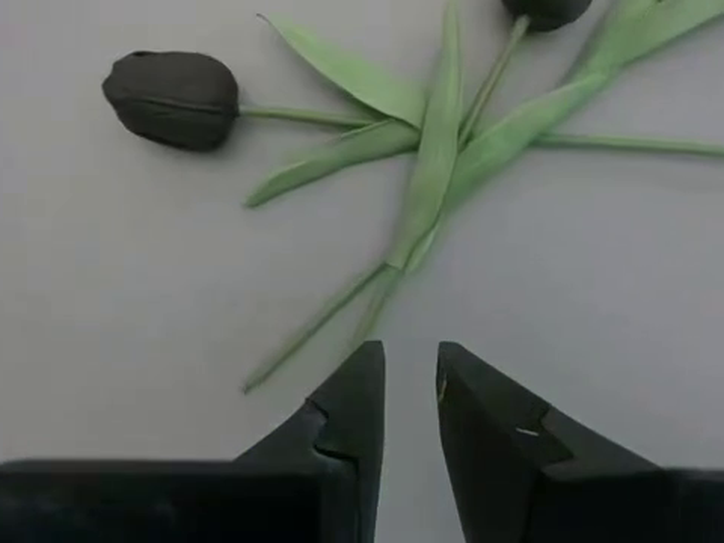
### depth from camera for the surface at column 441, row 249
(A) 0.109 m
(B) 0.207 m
(B) 0.207 m

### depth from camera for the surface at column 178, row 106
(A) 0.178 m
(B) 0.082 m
(A) 0.178 m

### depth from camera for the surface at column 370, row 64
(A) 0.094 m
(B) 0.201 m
(B) 0.201 m

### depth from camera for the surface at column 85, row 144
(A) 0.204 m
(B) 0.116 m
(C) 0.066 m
(A) 0.204 m

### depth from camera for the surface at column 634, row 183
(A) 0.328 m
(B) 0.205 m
(B) 0.205 m

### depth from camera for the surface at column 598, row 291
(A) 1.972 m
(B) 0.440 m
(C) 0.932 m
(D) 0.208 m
(D) 0.208 m

